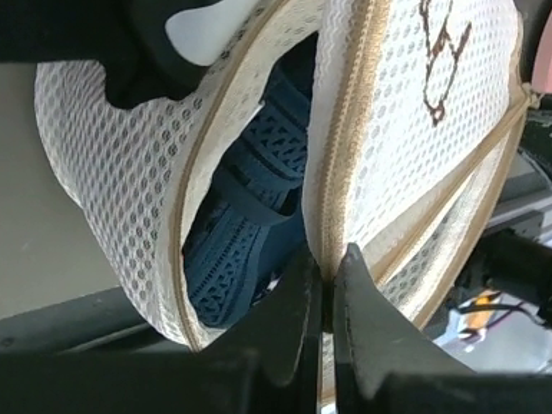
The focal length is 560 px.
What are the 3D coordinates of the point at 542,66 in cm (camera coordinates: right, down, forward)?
(24.2, -12.8, 48.4)

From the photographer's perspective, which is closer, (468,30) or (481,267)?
(468,30)

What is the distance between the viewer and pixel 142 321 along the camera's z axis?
32.8 centimetres

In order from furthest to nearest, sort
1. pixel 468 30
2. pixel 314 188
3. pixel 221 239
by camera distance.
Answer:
1. pixel 221 239
2. pixel 468 30
3. pixel 314 188

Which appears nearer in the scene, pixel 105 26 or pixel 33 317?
pixel 105 26

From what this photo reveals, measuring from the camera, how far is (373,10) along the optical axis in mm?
112

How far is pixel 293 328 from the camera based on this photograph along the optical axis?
9.0 cm

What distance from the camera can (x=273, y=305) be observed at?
101 millimetres

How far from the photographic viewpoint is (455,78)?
170mm

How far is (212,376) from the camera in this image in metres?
0.035

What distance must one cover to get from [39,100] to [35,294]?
97 millimetres

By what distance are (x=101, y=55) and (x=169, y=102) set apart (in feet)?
0.098

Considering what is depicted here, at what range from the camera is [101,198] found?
0.180 meters

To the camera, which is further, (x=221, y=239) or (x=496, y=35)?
(x=221, y=239)

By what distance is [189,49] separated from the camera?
0.426 feet

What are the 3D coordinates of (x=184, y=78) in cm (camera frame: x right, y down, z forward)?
(-2.2, -3.1, 13.5)

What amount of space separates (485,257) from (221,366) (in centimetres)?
55.7

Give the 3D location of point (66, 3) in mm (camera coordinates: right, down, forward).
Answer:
(-41, -40, 111)

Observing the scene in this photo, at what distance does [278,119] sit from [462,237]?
8.7cm

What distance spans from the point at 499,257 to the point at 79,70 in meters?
0.470

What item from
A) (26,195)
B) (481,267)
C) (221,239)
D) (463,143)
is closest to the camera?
(463,143)

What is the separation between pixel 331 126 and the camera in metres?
0.116
